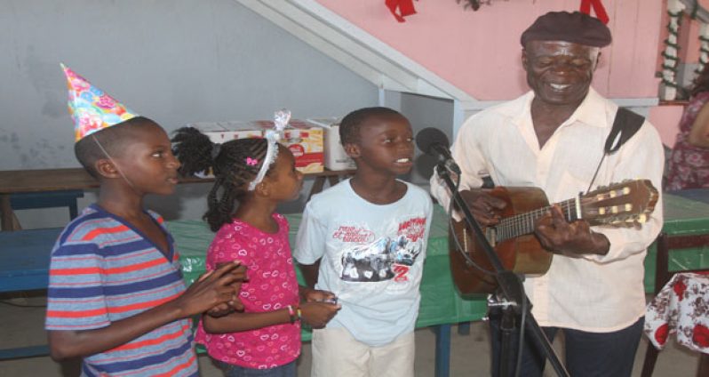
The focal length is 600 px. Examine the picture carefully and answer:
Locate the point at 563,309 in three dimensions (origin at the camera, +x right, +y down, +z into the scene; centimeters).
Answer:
(64, 37, 186)

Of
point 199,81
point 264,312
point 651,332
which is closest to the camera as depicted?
point 264,312

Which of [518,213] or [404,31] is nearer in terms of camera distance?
[518,213]

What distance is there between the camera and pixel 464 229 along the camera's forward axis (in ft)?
7.82

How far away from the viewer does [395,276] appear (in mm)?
2035

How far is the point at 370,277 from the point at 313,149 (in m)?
2.44

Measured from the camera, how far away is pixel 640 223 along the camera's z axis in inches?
64.4

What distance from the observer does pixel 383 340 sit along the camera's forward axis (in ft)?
6.61

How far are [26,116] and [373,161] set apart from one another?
4.13 m

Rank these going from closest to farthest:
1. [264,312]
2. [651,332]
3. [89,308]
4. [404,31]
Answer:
[89,308]
[264,312]
[651,332]
[404,31]

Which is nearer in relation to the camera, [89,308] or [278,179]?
[89,308]

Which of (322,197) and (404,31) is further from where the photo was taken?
(404,31)

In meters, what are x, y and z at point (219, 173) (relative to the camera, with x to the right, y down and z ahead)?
(-0.44, -0.05, 1.96)

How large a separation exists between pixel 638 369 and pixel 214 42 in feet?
13.6

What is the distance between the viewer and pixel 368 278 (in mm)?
2000

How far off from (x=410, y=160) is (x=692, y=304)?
59.4 inches

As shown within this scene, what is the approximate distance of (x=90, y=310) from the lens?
145cm

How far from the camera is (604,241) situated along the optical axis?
1.62m

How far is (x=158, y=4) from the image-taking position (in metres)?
5.18

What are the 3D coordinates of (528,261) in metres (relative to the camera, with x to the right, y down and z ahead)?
(0.55, 0.23, 1.92)

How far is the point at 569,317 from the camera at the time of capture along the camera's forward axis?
6.07 feet

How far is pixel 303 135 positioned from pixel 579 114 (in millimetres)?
2670

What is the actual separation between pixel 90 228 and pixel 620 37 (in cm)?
402
